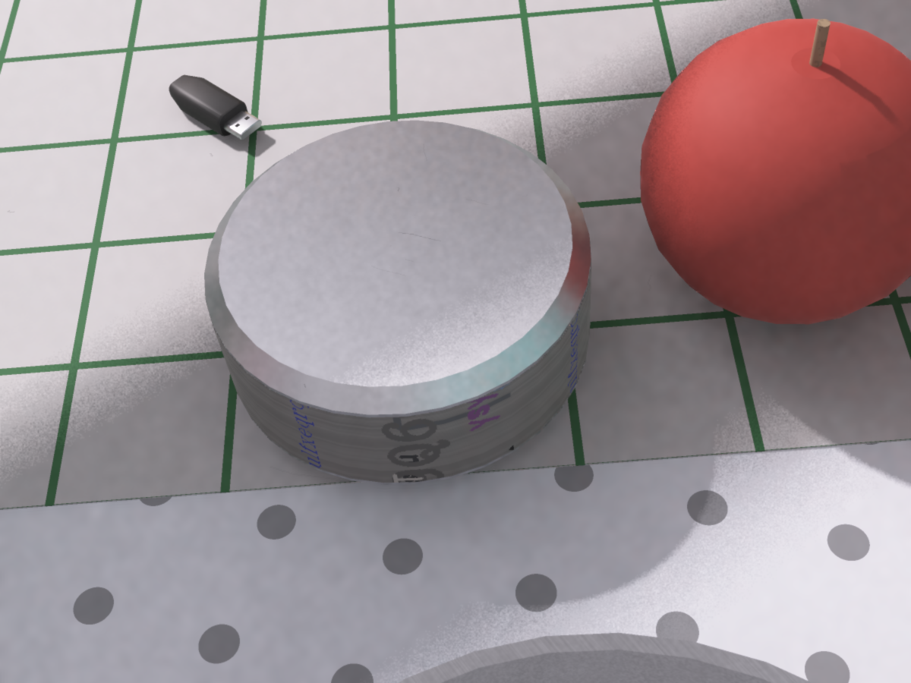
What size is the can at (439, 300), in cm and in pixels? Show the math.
Real span ≈ 8.1 cm
Edges: (208, 308), (590, 296)
Span in the image = √((590 - 208)² + (308 - 296)²) = 382 px
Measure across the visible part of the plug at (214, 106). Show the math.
Real span ≈ 1.1 cm
Edges: (204, 124), (224, 90)
Span in the image = √((224 - 204)² + (124 - 90)²) = 39 px
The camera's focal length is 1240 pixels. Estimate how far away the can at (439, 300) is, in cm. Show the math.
Depth = focal length · real span / span in the image = 1240 · 8.1 / 382 = 26.3 cm
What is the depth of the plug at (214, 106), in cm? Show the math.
Depth = focal length · real span / span in the image = 1240 · 1.1 / 39 = 35.0 cm
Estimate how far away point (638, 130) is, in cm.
33.5
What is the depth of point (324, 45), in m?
0.37
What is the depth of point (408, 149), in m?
0.29
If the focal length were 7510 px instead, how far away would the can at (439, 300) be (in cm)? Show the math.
Depth = focal length · real span / span in the image = 7510 · 8.1 / 382 = 159.2 cm
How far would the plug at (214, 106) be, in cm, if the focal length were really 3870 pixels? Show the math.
Depth = focal length · real span / span in the image = 3870 · 1.1 / 39 = 109.2 cm
